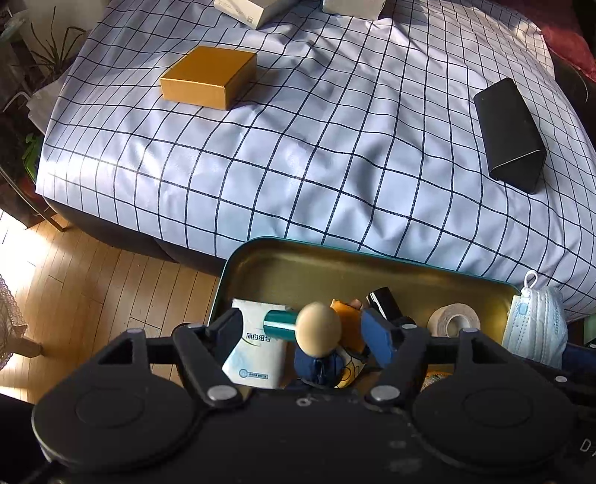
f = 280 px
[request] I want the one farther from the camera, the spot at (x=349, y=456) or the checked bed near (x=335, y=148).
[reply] The checked bed near (x=335, y=148) sits farther back.
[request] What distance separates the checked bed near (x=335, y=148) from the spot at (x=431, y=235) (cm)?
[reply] Just about 12.1 centimeters.
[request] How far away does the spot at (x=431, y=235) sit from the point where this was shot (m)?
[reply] 0.238 meters.
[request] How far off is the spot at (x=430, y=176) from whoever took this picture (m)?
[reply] 0.242 meters or so.
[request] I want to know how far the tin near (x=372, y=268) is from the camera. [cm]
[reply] Around 25.5 centimeters.
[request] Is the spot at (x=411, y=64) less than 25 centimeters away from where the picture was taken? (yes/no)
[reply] No.
